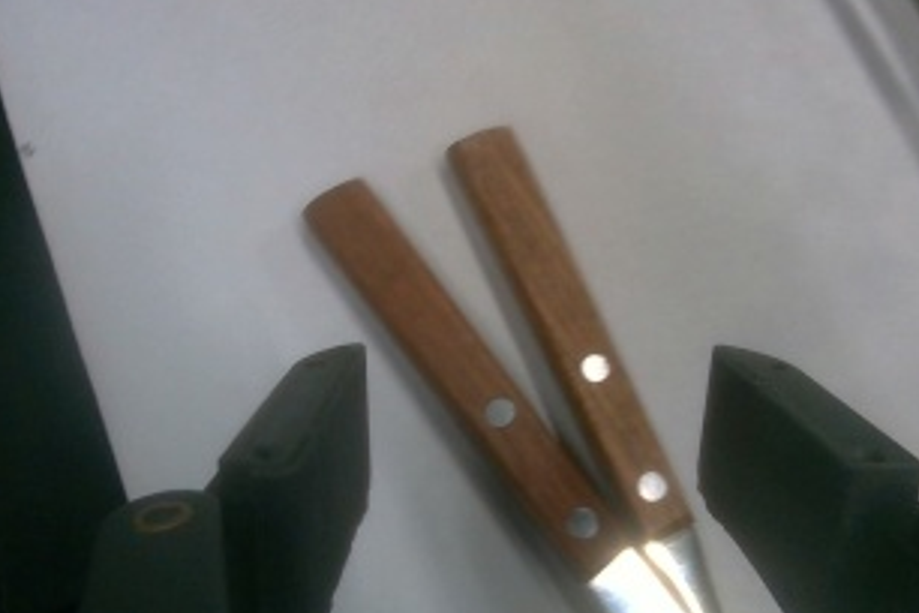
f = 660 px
est. length of the handle near (488,160) - 96 mm
grip width for the handle near (488,160) - 13 mm
